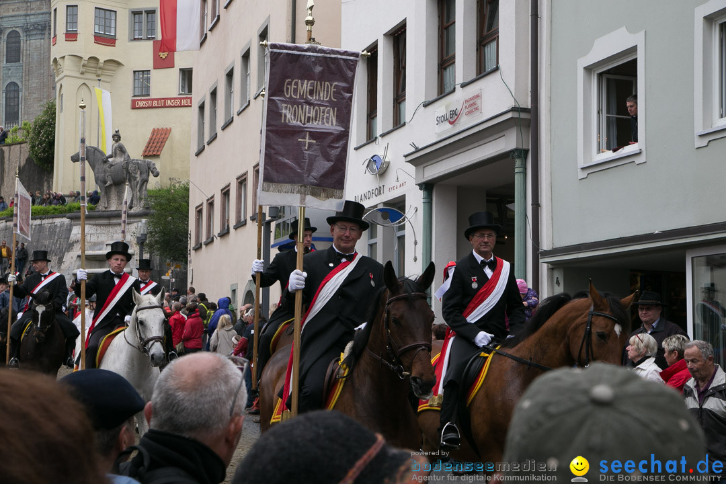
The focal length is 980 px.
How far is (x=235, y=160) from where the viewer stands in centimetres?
3288

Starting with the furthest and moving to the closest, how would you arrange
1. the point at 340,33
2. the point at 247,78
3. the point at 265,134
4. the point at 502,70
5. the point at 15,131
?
the point at 15,131
the point at 247,78
the point at 340,33
the point at 502,70
the point at 265,134

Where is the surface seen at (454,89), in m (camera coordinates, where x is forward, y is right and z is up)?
(18.45, 1.71, 2.88)

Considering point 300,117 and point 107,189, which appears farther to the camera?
point 107,189

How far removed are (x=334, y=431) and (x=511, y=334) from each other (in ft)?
21.7

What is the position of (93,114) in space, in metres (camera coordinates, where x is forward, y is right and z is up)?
(63.97, -17.61, 8.31)

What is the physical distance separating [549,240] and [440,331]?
12.2ft

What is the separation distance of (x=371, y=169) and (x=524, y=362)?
14910mm

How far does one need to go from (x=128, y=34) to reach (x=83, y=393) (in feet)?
220

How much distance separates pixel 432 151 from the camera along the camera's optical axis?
18.6 metres

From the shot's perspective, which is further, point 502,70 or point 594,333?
point 502,70

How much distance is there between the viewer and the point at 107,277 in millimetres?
12875

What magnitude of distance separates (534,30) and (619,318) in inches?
403

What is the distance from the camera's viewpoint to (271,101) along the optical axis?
8.62m

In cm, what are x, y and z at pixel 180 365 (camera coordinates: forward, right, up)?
(331, -62, -42)

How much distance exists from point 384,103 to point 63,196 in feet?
145

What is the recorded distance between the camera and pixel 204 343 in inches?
973

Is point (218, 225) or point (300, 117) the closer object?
point (300, 117)

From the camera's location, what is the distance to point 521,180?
16203 millimetres

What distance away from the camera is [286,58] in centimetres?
869

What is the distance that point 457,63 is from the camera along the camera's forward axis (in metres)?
18.6

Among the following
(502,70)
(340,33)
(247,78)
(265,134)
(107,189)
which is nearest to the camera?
(265,134)

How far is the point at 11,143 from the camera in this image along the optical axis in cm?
7462
